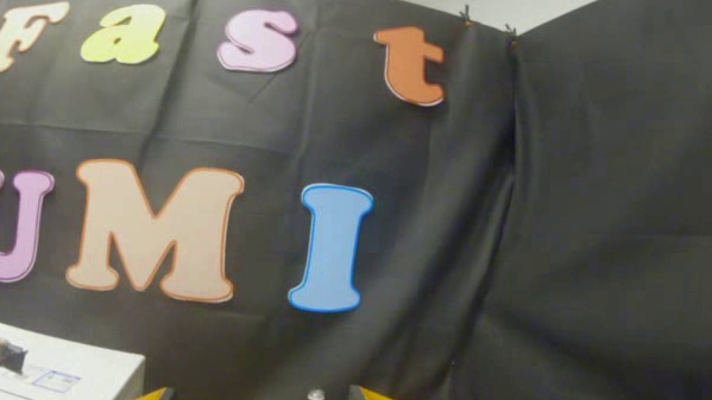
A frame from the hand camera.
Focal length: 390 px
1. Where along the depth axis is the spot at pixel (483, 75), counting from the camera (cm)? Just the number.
97.6
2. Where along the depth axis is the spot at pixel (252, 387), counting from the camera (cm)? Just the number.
72.6
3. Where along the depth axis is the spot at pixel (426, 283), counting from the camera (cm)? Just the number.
85.3
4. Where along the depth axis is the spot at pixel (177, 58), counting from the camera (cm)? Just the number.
80.1
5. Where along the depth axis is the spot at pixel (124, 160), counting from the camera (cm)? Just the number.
71.6
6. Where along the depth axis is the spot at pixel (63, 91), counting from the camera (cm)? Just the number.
68.8
